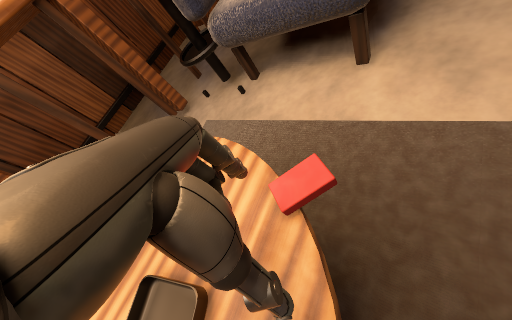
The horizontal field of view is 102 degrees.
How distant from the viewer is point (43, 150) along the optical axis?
1.86 m

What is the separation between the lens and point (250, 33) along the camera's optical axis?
41.97 inches

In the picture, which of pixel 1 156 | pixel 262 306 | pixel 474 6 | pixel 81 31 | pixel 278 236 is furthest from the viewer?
pixel 1 156

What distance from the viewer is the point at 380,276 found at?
615 millimetres

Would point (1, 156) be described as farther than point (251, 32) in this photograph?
Yes

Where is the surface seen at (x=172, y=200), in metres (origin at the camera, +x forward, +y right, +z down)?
(0.082, -0.033, 0.016)

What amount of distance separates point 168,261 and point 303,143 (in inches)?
30.11

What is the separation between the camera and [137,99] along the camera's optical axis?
7.951ft

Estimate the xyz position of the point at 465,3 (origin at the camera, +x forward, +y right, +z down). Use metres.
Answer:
(0.934, 0.939, -0.702)

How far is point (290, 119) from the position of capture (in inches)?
43.96

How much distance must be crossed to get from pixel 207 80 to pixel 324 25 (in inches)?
40.14

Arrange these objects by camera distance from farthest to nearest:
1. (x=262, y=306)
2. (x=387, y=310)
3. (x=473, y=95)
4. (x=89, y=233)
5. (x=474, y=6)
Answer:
(x=474, y=6), (x=473, y=95), (x=387, y=310), (x=262, y=306), (x=89, y=233)

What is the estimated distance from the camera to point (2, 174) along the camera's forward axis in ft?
3.23

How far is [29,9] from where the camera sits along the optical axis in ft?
3.56

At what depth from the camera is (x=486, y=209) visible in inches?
22.60

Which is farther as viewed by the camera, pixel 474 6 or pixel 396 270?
pixel 474 6

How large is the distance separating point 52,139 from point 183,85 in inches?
50.27

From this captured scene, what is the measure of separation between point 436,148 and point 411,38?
2.025 ft

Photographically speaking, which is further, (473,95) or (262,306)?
(473,95)

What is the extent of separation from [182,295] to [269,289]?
280mm

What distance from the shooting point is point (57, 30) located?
184.3cm

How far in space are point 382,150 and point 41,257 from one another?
91.5 centimetres

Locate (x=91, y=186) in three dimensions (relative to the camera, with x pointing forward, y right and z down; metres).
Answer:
(0.060, -0.048, 0.008)
